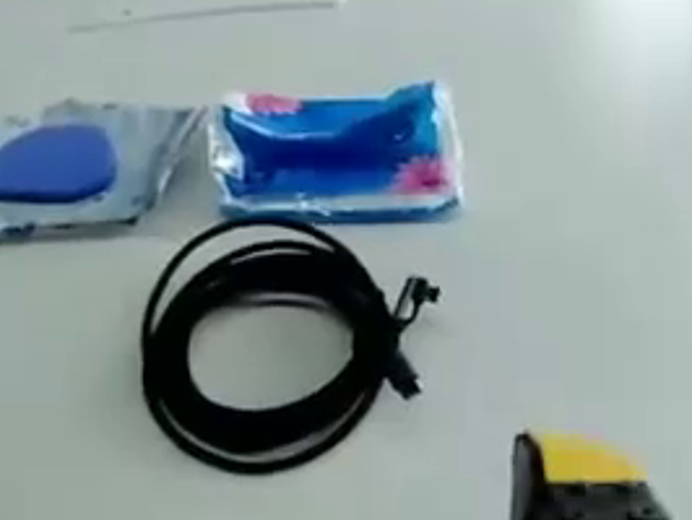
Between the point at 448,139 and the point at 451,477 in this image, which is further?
the point at 448,139

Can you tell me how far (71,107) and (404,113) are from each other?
0.795ft

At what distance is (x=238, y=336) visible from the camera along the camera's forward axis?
0.238m

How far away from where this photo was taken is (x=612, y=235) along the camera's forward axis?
272 millimetres

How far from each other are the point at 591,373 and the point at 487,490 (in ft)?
0.232

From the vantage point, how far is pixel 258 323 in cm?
24.3

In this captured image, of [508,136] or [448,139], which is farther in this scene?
[508,136]

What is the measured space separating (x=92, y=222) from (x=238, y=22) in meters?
0.288

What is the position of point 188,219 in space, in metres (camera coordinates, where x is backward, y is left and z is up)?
(-0.291, 0.086, 0.022)

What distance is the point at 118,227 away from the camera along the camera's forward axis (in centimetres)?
28.8

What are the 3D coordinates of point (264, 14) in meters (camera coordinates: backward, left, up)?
(-0.484, 0.072, 0.237)

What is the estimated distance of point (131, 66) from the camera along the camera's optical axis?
1.406 feet

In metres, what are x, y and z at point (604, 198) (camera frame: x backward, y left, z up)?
(-0.292, -0.153, 0.030)

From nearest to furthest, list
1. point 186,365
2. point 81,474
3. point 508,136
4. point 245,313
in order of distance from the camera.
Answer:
1. point 81,474
2. point 186,365
3. point 245,313
4. point 508,136

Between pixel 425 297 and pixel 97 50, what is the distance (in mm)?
415

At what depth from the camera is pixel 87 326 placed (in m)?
0.241

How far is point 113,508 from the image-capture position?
181 millimetres

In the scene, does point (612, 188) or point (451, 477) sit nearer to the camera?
point (451, 477)

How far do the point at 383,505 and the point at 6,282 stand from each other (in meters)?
0.228

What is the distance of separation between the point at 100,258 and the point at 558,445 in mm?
246

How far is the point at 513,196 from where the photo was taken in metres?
0.296

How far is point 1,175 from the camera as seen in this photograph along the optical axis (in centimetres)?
30.8

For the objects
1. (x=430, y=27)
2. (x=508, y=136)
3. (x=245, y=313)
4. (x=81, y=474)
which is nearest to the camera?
(x=81, y=474)
